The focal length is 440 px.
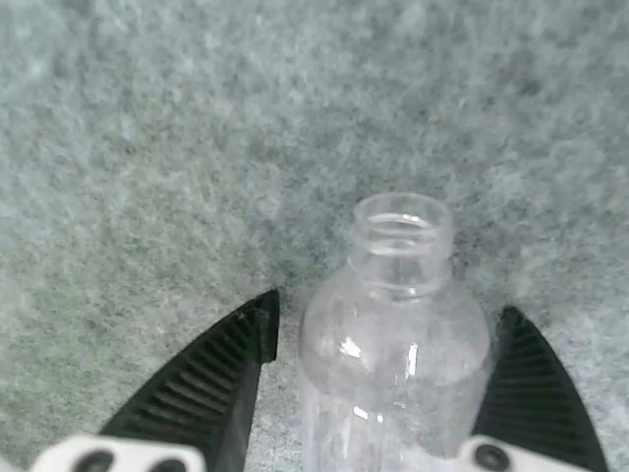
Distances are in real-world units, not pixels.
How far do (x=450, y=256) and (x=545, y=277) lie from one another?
0.025 meters

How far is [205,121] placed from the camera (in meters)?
0.099

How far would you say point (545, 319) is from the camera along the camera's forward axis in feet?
0.374

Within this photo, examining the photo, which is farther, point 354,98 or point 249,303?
point 249,303

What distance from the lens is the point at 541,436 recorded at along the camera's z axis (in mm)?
79

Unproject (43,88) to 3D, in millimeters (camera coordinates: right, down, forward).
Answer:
(-63, -33, 99)

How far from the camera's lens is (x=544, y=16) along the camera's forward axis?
0.083 meters

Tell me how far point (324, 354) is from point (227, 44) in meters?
0.076

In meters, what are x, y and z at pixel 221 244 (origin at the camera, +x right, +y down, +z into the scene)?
(-0.026, 0.002, 0.113)

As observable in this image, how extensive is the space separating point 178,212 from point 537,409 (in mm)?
90

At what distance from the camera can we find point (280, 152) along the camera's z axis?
0.100m

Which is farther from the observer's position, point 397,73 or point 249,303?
point 249,303

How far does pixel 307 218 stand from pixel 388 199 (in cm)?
2.0

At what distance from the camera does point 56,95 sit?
0.326 feet

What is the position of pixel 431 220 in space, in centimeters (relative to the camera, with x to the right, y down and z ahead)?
(2.4, -0.4, 10.0)

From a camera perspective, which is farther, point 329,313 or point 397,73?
point 329,313

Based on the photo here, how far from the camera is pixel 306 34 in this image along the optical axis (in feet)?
0.290

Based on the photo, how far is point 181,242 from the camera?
0.114m

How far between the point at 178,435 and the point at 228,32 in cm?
7.8

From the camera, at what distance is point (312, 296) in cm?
11.4

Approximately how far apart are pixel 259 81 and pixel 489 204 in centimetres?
5.8
